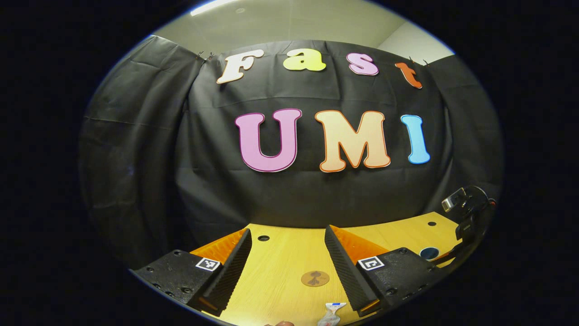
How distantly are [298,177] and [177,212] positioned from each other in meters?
0.745

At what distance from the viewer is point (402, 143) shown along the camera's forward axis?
1.871ft

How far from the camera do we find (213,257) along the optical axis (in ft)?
0.250

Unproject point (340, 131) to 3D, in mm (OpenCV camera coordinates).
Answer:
(230, -175, 607)

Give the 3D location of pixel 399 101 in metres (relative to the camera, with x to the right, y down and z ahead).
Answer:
(0.628, -0.417, 0.565)

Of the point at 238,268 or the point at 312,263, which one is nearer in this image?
the point at 238,268

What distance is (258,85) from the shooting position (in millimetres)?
679

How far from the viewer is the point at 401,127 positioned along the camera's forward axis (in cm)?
57.0

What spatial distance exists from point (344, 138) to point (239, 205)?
627 mm

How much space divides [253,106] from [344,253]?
746 millimetres

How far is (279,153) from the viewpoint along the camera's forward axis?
0.637 meters

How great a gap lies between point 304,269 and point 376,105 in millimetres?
866

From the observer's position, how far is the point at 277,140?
0.640 metres

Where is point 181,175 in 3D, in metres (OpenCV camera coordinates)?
(-0.615, 0.062, 0.657)

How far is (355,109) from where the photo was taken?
60.6 cm

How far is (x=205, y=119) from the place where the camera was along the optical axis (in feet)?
2.235

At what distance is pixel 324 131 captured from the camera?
0.614 metres

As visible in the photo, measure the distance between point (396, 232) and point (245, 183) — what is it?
0.766m

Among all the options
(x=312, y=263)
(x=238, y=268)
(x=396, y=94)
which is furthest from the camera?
(x=396, y=94)

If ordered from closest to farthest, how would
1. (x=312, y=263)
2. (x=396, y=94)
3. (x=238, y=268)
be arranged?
(x=238, y=268) → (x=312, y=263) → (x=396, y=94)

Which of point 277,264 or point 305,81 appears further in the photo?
point 305,81

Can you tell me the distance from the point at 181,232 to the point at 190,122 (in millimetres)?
760

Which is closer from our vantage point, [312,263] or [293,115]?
[312,263]
